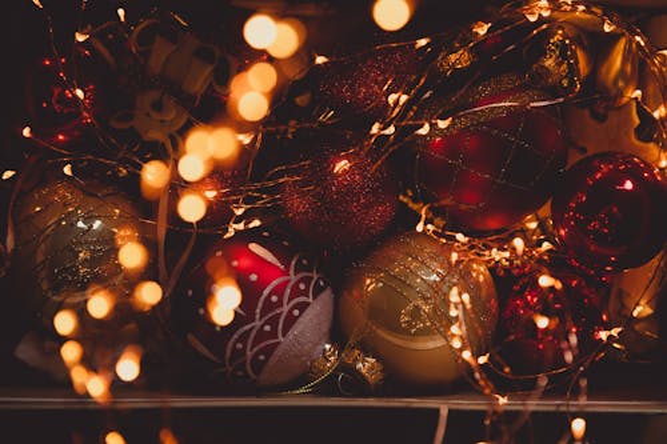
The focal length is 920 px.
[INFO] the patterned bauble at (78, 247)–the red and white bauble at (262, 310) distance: 0.101 m
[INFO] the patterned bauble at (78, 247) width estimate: 0.086 m
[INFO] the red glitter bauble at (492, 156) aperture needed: 0.075 m
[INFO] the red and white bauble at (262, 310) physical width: 0.079 m
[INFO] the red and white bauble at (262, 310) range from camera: 0.467 m
